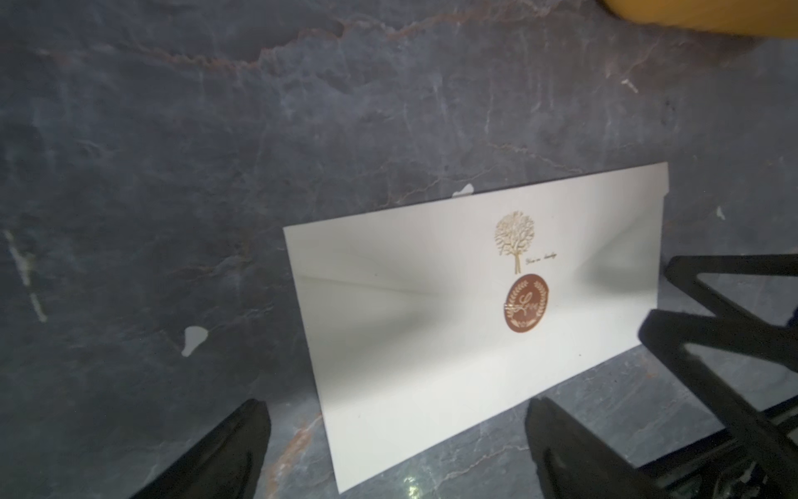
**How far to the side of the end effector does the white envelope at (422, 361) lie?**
1.2 centimeters right.

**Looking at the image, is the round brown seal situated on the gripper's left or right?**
Right.

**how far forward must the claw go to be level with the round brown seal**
6.0 centimeters.

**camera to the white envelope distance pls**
13.1 centimeters.

